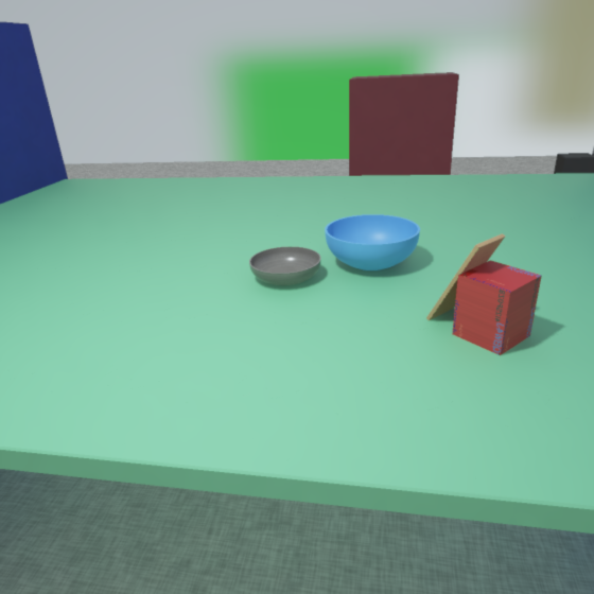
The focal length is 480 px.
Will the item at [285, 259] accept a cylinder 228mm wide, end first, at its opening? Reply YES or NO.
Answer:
NO.
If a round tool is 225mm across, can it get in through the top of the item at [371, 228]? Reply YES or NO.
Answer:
NO.
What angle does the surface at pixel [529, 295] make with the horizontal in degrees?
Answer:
90°.
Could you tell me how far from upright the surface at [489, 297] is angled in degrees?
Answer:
0°.
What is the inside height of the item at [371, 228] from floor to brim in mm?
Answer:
60mm.
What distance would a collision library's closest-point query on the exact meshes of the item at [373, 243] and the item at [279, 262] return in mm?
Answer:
19mm.
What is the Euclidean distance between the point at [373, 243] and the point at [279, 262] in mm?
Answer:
175mm.
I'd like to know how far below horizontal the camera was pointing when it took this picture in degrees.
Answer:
26°.
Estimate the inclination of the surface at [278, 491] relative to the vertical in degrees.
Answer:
0°.
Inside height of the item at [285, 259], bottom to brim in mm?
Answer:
28mm.
